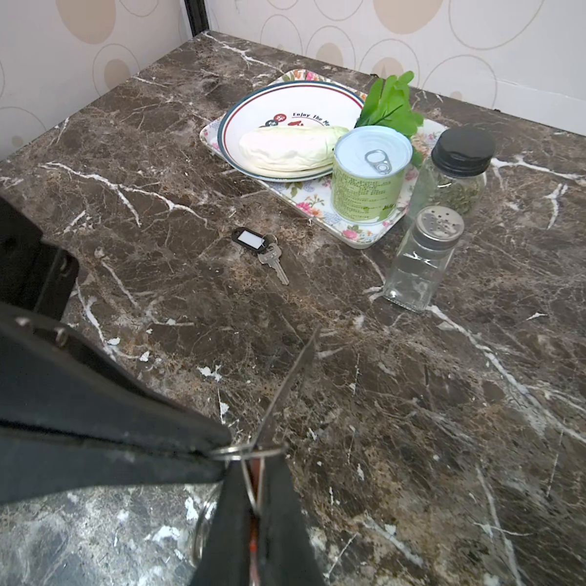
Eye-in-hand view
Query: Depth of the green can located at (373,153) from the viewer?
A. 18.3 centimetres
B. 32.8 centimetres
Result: B
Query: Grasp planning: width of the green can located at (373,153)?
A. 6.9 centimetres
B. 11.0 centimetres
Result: A
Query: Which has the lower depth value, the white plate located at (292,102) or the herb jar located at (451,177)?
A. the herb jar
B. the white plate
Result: A
